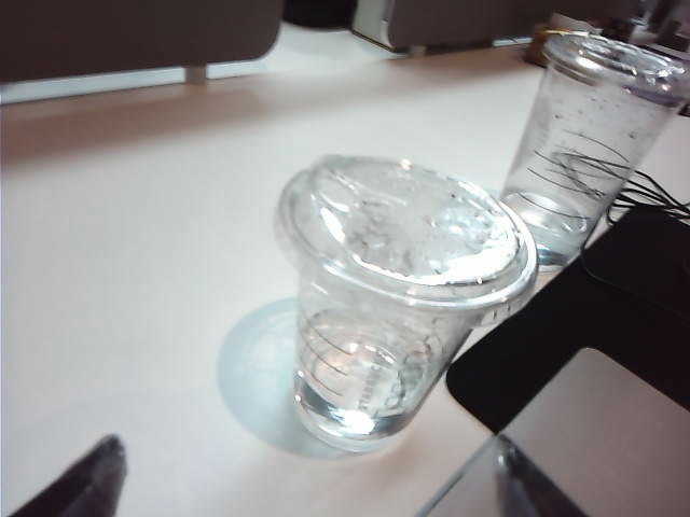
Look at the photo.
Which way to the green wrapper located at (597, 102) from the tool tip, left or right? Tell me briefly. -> There isn't a green wrapper in this view.
